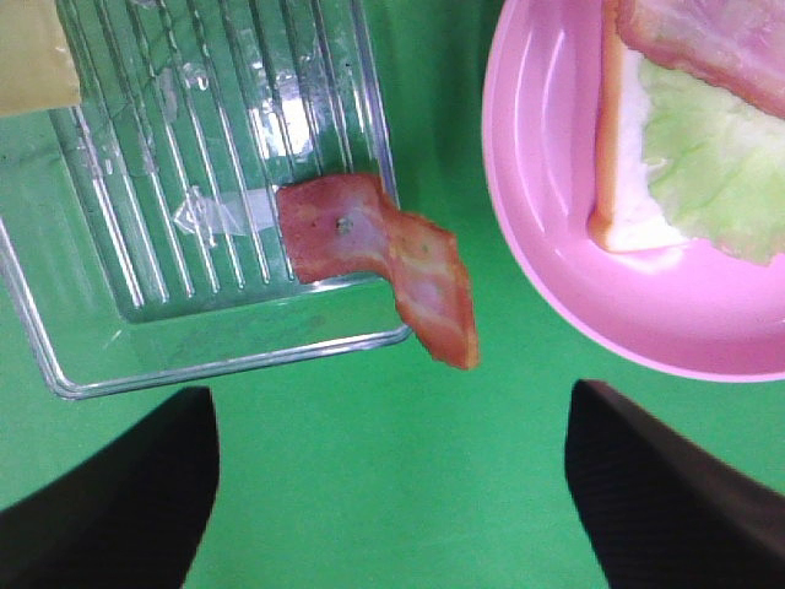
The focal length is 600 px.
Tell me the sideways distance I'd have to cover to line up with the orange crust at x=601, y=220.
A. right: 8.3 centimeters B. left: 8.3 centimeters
A. right: 8.3 centimeters

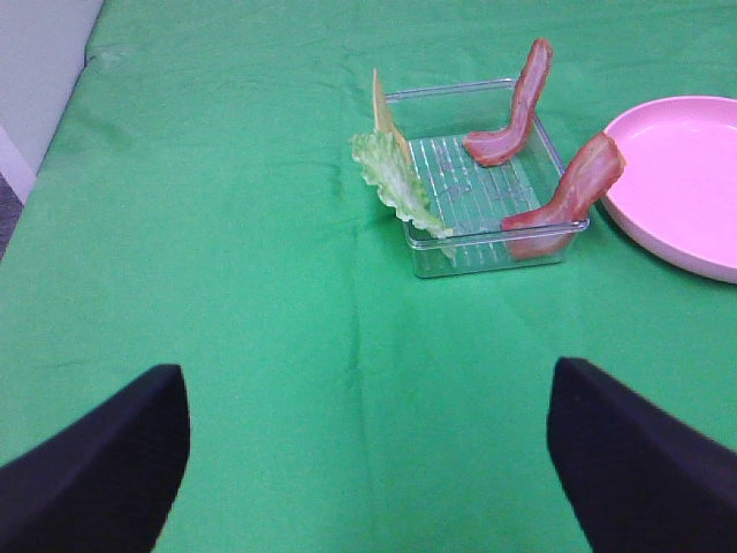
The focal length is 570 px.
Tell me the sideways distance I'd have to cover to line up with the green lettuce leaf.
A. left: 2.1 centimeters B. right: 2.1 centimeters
B. right: 2.1 centimeters

